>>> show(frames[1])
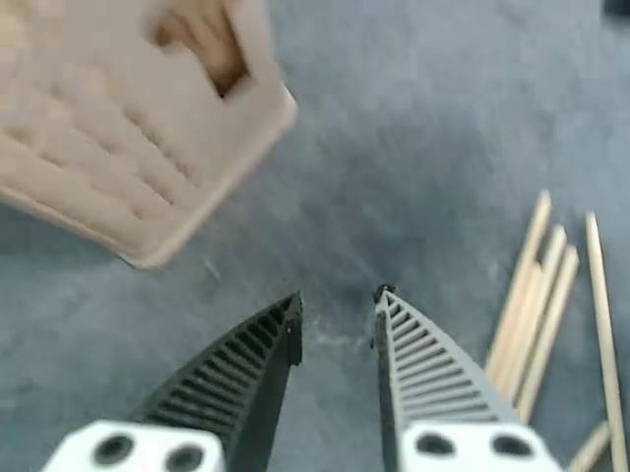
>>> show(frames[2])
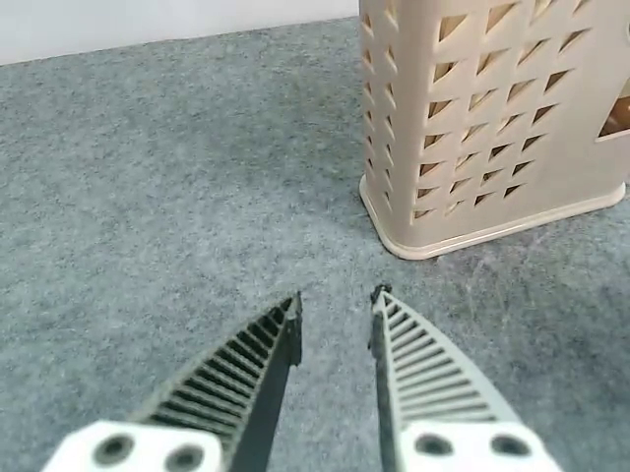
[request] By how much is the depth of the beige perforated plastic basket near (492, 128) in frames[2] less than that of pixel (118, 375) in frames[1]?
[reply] 6 centimetres.
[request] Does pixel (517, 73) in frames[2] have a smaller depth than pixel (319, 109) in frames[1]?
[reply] Yes.
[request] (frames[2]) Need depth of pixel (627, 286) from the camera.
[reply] 21 centimetres.
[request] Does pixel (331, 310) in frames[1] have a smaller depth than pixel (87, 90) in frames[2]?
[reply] Yes.
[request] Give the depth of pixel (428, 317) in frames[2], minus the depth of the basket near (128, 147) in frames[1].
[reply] 3 centimetres.
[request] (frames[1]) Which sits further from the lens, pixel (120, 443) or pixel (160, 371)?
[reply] Pixel (160, 371).
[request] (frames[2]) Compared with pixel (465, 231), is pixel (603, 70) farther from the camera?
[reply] No.
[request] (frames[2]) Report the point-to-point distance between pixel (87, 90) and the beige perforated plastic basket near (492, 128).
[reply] 34 centimetres.
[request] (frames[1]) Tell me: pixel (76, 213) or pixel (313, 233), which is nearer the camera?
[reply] Pixel (76, 213).
